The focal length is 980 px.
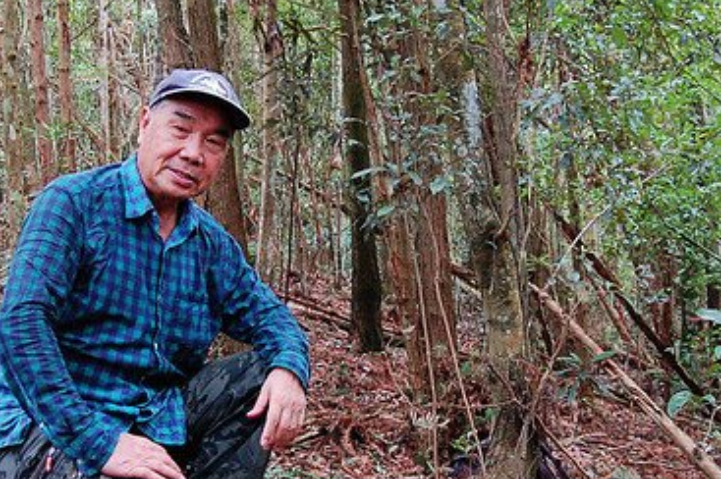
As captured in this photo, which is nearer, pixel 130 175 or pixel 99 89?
pixel 130 175

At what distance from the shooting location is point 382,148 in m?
5.05

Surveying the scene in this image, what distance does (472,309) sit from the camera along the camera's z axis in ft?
23.6

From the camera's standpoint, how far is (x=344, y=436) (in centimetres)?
507

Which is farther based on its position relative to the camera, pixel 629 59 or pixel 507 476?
pixel 629 59

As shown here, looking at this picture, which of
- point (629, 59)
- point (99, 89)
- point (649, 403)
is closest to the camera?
point (649, 403)

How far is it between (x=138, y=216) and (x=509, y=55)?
202 centimetres

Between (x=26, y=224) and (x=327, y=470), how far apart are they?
7.68ft

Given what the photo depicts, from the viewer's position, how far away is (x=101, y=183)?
281 centimetres

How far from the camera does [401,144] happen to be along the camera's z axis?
441 cm

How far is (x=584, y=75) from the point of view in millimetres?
4933

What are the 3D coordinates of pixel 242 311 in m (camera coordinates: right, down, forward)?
(-0.38, 0.23, 3.13)

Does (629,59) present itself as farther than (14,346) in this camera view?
Yes

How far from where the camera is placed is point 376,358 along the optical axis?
6.69m

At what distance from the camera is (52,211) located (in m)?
2.68

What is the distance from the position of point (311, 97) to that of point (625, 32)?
8.84 ft

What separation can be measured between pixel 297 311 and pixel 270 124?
1688mm

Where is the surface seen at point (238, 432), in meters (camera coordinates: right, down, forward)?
(-0.38, 0.60, 2.99)

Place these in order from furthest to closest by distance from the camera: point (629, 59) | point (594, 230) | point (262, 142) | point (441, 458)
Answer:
1. point (262, 142)
2. point (594, 230)
3. point (629, 59)
4. point (441, 458)

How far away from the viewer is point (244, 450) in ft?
9.79

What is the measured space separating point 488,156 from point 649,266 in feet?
9.82

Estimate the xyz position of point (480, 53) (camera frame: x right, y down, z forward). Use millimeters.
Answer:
(490, -766, 4183)

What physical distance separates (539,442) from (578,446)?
1777mm
